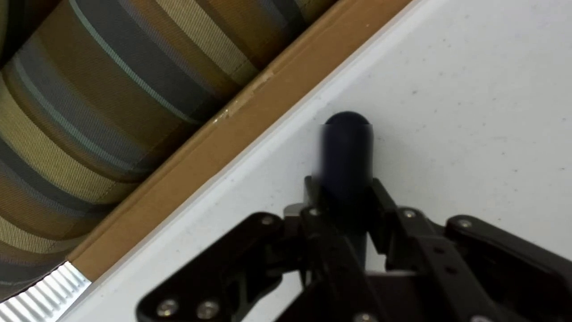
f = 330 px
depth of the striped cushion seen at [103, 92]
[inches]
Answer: 8.2 inches.
